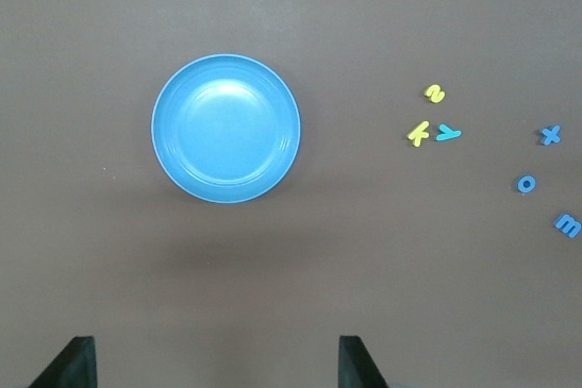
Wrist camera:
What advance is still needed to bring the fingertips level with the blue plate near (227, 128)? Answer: 0.413 meters
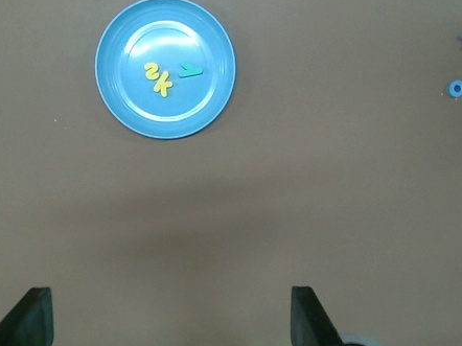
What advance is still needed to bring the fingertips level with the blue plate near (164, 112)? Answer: 0.441 meters
